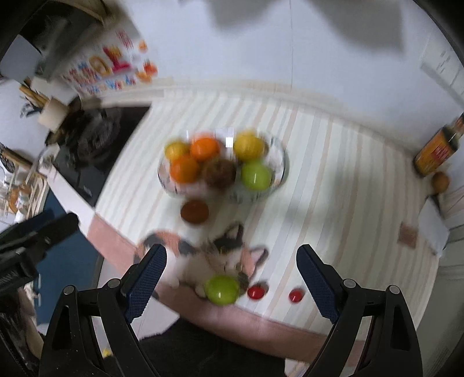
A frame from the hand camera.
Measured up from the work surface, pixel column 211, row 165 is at 6.4cm.
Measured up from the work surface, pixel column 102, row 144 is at 2.7cm.
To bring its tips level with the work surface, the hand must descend 20.6cm.
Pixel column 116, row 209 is 0.0cm above the work surface.
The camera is 33.8cm above the work surface.
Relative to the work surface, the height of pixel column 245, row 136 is 6.6cm.
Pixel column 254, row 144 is 6.0cm above the work surface.
